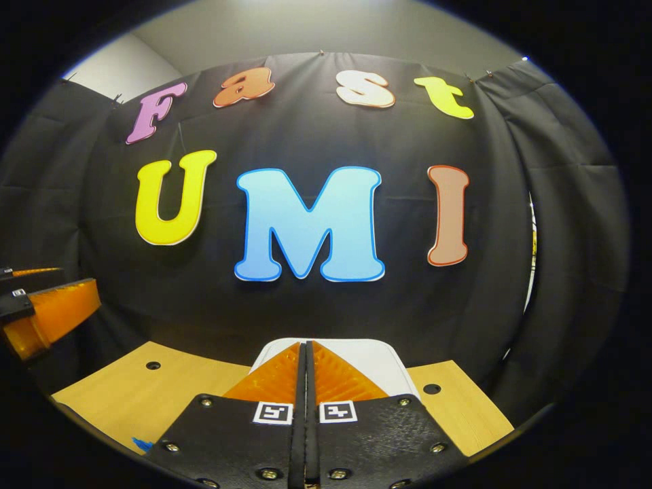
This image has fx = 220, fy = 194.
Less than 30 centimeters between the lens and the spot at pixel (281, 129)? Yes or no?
No.
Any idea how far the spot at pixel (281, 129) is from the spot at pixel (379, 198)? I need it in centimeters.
32.0 centimeters.
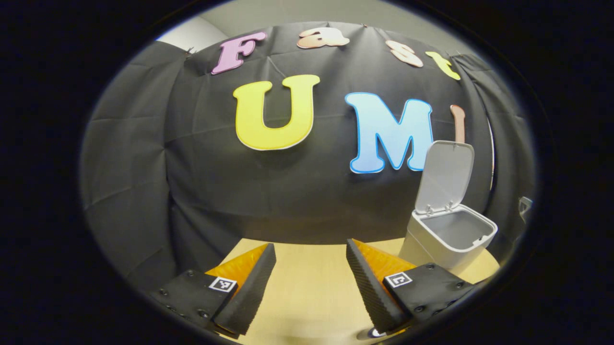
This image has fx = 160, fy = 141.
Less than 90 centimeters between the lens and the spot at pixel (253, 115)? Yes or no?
Yes.
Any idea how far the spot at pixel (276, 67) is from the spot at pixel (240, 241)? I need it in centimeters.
93.9 centimeters.
